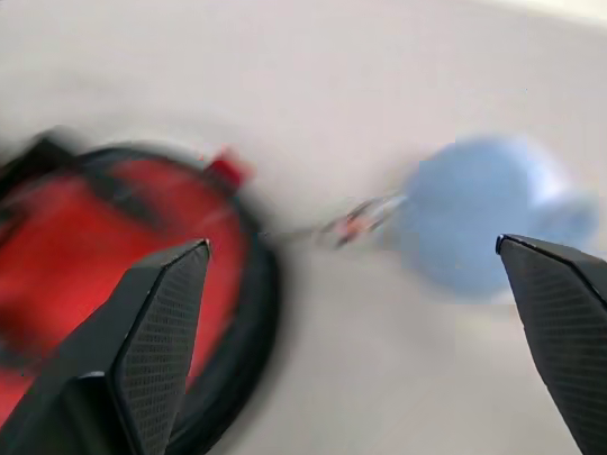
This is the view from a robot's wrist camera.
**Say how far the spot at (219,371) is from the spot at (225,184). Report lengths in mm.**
103 mm or so.

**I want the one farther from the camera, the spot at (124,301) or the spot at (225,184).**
The spot at (225,184) is further away.

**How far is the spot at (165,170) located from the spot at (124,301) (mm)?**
Around 190 mm, point to point.

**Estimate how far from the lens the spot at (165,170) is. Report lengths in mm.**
It's roughly 250 mm from the lens.

